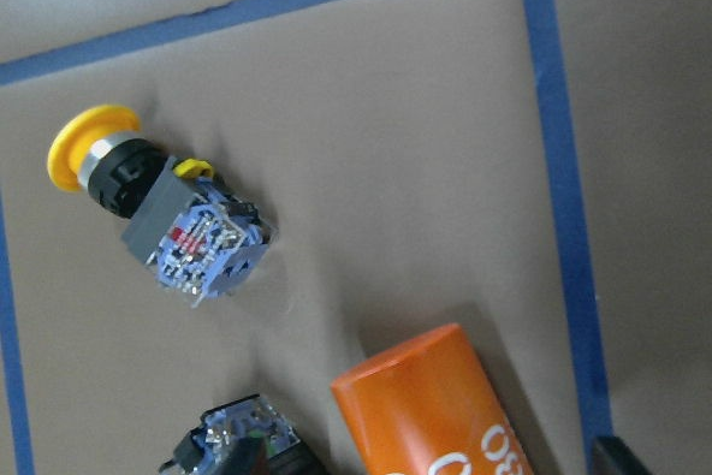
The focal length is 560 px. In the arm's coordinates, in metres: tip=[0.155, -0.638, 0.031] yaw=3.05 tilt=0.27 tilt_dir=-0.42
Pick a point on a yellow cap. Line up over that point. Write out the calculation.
Yellow cap: pixel (98, 123)
Spot straight below the gripper: (431, 446)
Gap right in the image ≈ -0.119 m
Gap up in the image ≈ 0.103 m
Image right, in the arm's axes = (cos(yaw), sin(yaw)) = (cos(3.05), sin(3.05)) = (-0.996, 0.091)
Image up, in the arm's axes = (-sin(yaw), cos(yaw)) = (-0.091, -0.996)
Move = gap right × image right + gap up × image up = -0.119 × (-0.996, 0.091) + 0.103 × (-0.091, -0.996) = (0.109, -0.113) m
Target = tip + move = (0.155, -0.638) + (0.109, -0.113) = (0.264, -0.751) m
Length of the move = √(0.109² + (-0.113)²) = 0.157 m
Already lined up (within 0.02 m)? 0.157 ≥ 0.02, so no
